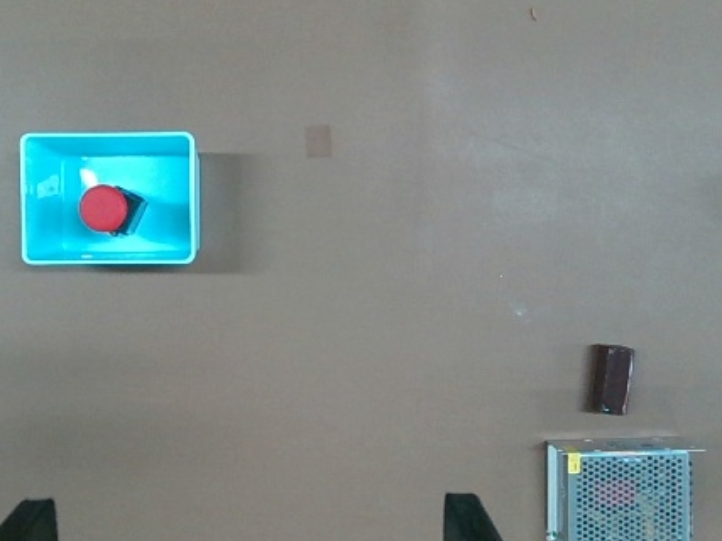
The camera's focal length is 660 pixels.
Q: what is distance of the spot at (295, 31) to the camera
Use inches.
A: 23.5in
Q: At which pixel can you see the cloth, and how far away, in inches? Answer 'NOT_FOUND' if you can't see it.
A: NOT_FOUND
Q: Determine whether the spot at (555, 262) is positioned farther from the camera than the button. True or false? Answer 'NOT_FOUND' if you can't see it.
A: True
